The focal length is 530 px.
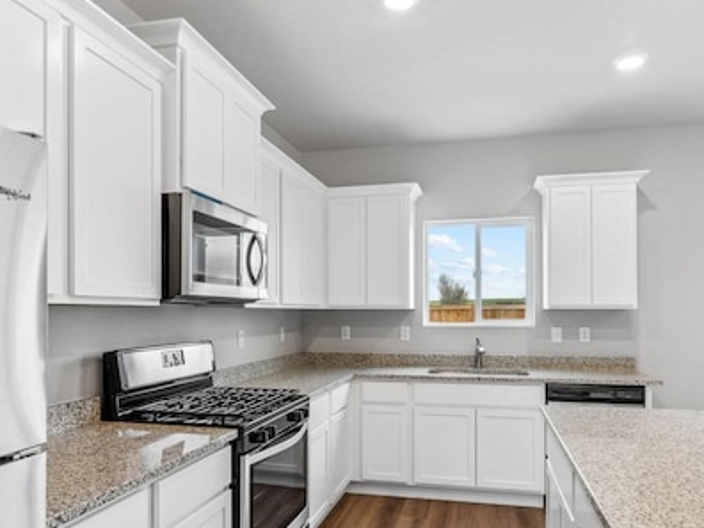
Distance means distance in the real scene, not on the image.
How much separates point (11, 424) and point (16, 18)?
1.16 metres

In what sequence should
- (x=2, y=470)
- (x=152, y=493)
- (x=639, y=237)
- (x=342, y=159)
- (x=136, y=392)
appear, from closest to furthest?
(x=2, y=470), (x=152, y=493), (x=136, y=392), (x=639, y=237), (x=342, y=159)

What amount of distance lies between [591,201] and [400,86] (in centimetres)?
163

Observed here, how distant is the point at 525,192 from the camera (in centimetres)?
427

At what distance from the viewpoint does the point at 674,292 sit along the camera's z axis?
3.91 meters

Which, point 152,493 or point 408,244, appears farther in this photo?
point 408,244

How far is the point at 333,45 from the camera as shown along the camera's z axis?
288cm

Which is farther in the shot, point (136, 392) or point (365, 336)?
point (365, 336)

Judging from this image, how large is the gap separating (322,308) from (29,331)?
3.18m

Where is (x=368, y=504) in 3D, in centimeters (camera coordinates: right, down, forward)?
(12, 169, 360)

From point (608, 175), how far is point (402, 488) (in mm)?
2695

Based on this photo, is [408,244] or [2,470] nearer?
[2,470]

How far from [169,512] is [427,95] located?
9.40 ft

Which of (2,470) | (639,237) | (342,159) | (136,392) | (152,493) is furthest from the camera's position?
(342,159)

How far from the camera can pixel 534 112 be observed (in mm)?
3784

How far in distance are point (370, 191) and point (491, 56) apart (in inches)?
59.1

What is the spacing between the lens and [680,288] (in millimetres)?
3906

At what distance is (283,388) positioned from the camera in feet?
9.74

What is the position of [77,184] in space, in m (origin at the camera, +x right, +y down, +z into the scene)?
(-0.86, -0.25, 1.72)

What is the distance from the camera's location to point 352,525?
10.6ft

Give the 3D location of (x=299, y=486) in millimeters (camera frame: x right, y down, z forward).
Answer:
(-254, 1093, 2527)

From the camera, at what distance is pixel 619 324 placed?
396 cm

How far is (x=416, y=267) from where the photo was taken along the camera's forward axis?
4.47 meters
